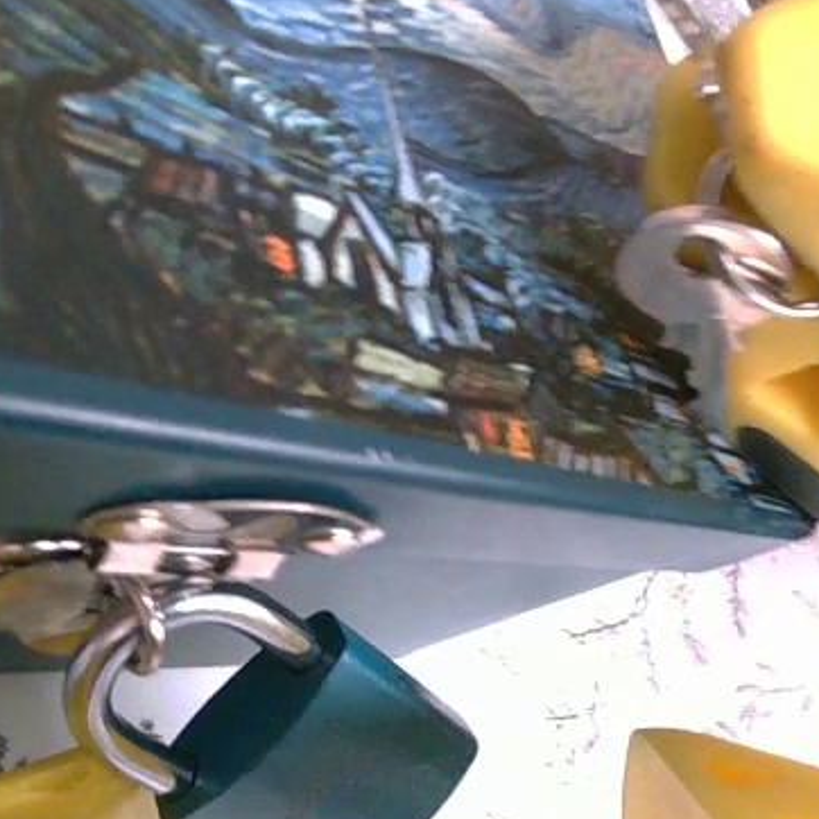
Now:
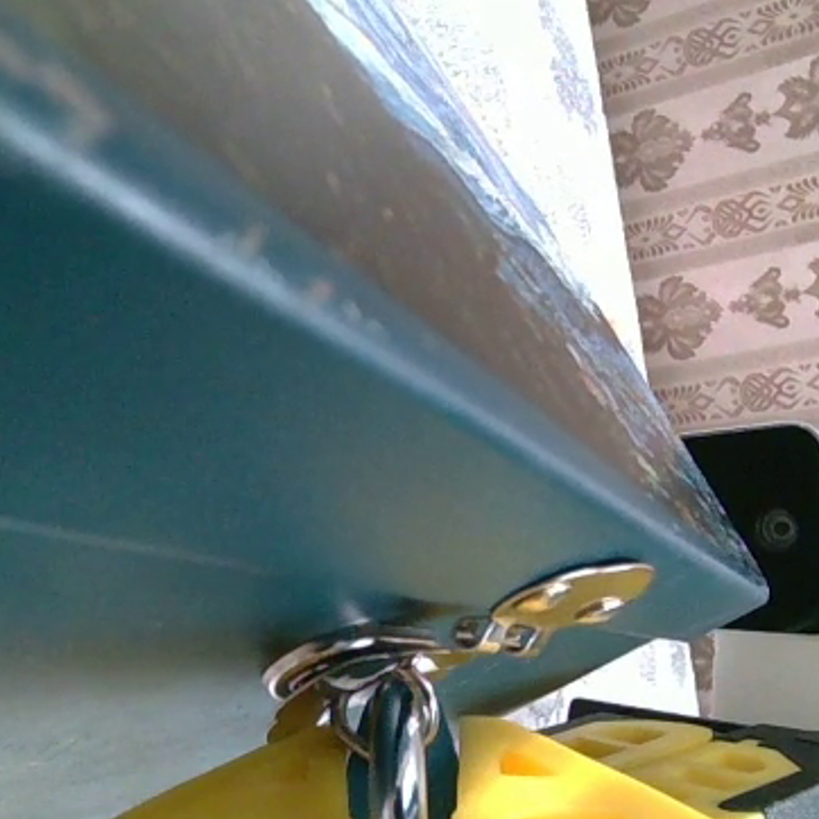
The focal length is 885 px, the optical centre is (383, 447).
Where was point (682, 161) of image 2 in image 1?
out of view
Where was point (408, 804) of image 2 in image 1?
moved
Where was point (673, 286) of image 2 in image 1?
out of view
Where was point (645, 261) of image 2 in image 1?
out of view
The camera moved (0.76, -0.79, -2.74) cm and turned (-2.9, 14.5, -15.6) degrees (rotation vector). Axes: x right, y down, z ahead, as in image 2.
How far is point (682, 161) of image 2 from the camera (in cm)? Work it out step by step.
Same point in image 1: out of view, so can't triangulate
Depth by eye ≈ 71.6 cm
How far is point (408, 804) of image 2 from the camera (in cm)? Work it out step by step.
Same point in image 1: it moved, so can't triangulate
Depth by eye ≈ 7.0 cm
